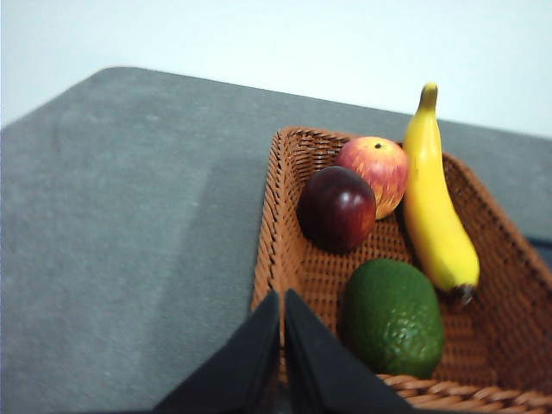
<question>The yellow banana sits on which side of the fingers, left or right? Reply in plain English.</question>
<answer>That's right.</answer>
<question>Please give the three-axis offset from the jaws to the dark green avocado. Reply in plain English.</question>
<answer>That's 2.3 in to the right, 2.3 in down and 2.8 in forward.</answer>
<question>Align with the dark red-purple fruit: left or right? Reply in plain English.</question>
<answer>The answer is right.</answer>
<question>How far does the TCP still need to travel forward to reach the level of the dark red-purple fruit? Reply in plain English.</question>
<answer>Looks like 6.8 in.</answer>
<question>Within 1.6 in, is the end effector aimed at the brown wicker basket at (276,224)? Reply YES or NO.</question>
<answer>YES</answer>
<question>So is the red apple left of the fingers, or right of them? Reply in plain English.</question>
<answer>Right, I think.</answer>
